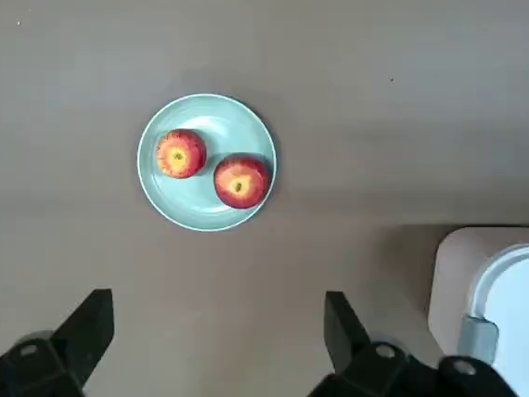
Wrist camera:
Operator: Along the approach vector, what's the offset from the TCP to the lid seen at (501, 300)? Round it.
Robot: 23 cm
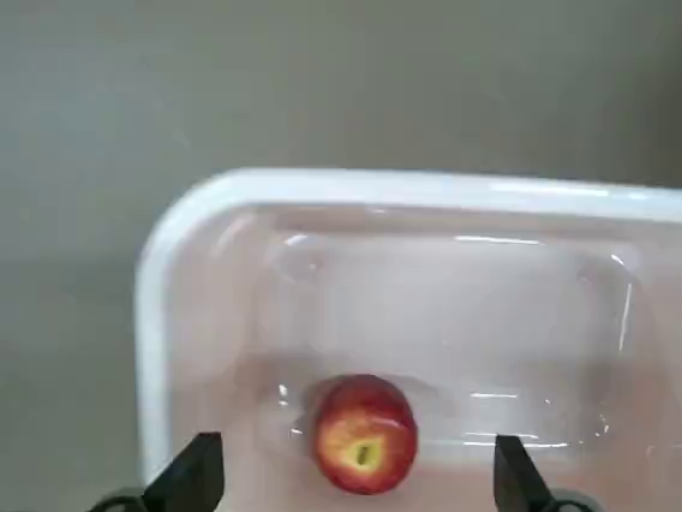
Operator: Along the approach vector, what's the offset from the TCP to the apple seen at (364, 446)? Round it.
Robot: 14 cm
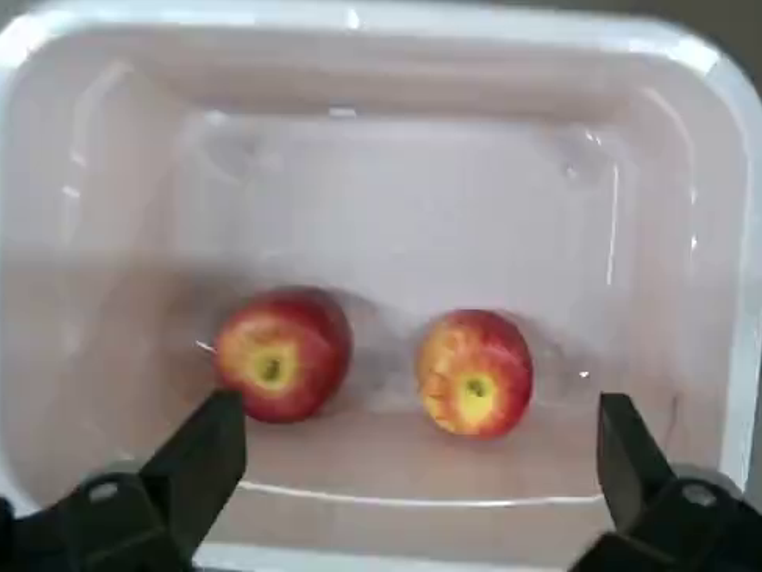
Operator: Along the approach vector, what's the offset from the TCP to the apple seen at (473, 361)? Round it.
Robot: 16 cm
